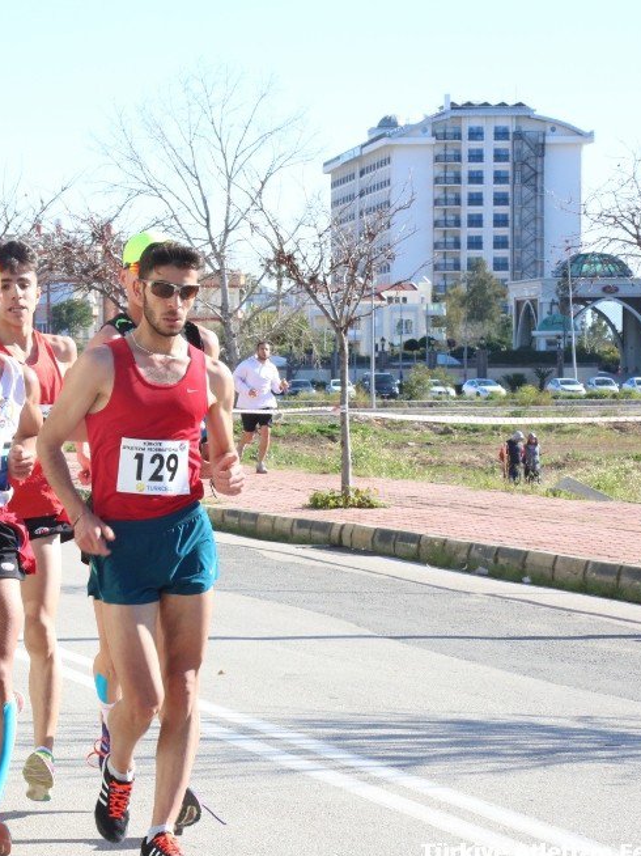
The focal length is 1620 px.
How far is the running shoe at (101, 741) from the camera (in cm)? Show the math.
Opposite edges: (107, 712), (89, 764)
Physical size across the view ≈ 20.7 cm
Size in pixels = √((107 − 89)² + (764 − 712)²) = 55 px
Distance = focal length × physical size / size in pixels = 1620 × 20.7 / 55 = 609.7 cm
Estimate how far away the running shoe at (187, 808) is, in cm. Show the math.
Opposite edges: (192, 790), (178, 835)
Physical size across the view ≈ 15.3 cm
Size in pixels = √((192 − 178)² + (835 − 790)²) = 47 px
Distance = focal length × physical size / size in pixels = 1620 × 15.3 / 47 = 527.4 cm
